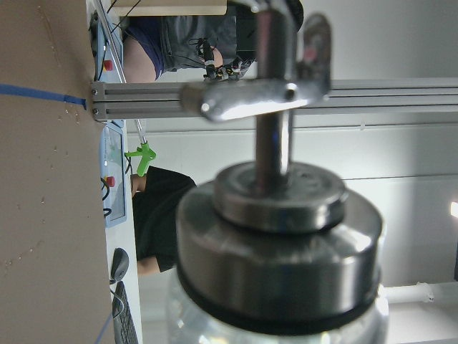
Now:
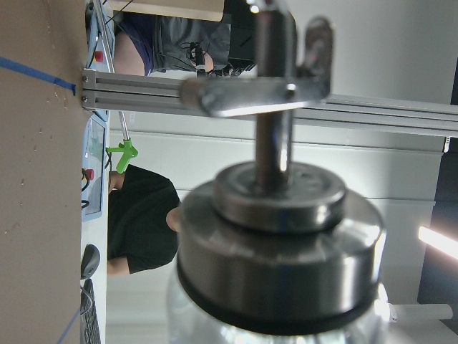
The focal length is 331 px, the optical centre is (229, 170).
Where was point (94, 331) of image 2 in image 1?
[130, 330]
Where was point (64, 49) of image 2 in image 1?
[70, 65]
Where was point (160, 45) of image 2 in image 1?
[168, 45]
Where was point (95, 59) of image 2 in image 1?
[105, 69]
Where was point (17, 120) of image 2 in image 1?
[31, 142]
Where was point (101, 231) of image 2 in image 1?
[128, 235]
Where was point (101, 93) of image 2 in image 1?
[111, 104]
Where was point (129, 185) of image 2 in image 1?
[152, 186]
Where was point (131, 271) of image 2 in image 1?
[161, 270]
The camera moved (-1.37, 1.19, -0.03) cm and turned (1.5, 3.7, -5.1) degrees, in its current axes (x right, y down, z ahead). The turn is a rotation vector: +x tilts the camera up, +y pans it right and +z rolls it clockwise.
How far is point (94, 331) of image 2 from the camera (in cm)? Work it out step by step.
In image 1: (130, 330)
Lens distortion: small
Without the rotation = (130, 330) rotated by (-1.5, -3.7, 5.1) degrees = (90, 334)
Shift in x = 90 - 94 = -4 px, too small to triangulate
Depth: about 108.5 cm
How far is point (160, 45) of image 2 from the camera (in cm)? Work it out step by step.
In image 1: (168, 45)
Lens distortion: small
Without the rotation = (168, 45) rotated by (-1.5, -3.7, 5.1) degrees = (157, 47)
Shift in x = 157 - 160 = -3 px, too small to triangulate
Depth: about 151.2 cm
